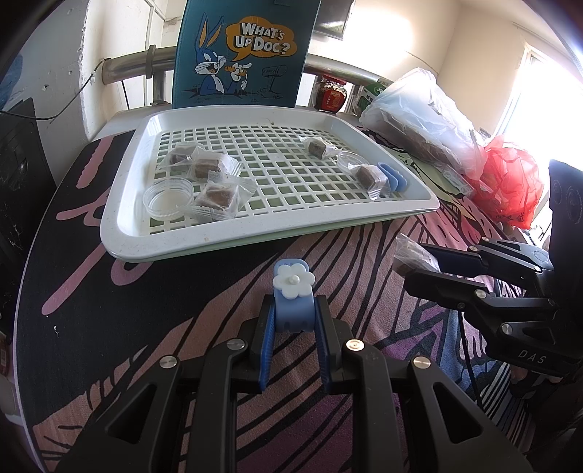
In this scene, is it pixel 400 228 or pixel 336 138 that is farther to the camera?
pixel 336 138

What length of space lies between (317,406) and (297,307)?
0.059 m

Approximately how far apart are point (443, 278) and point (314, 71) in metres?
0.592

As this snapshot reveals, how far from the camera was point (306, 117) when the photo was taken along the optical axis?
328 millimetres

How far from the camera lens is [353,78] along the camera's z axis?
49.7cm

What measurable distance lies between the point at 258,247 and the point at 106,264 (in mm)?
117

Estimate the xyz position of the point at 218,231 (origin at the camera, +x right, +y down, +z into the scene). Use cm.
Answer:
(-4.0, -0.7, 11.5)

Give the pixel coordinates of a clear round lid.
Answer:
(168, 198)

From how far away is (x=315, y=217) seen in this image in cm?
13.9

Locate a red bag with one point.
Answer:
(510,182)

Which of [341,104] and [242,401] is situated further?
[341,104]

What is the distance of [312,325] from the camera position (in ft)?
0.364

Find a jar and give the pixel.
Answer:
[330, 96]

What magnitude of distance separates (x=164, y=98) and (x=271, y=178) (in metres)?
0.408

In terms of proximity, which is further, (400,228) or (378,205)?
(400,228)

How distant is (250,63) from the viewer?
323mm

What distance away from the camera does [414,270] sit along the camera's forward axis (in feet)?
0.390

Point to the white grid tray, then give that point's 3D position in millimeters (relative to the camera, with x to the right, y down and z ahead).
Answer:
(255, 226), at (-21, -10, 124)

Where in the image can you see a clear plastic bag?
[419,116]

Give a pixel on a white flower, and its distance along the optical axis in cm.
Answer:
(293, 291), 11.4 cm

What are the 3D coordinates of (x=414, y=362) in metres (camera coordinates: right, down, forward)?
(0.044, 0.043, 0.065)

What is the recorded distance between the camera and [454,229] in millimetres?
258

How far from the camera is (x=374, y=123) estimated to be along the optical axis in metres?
0.433
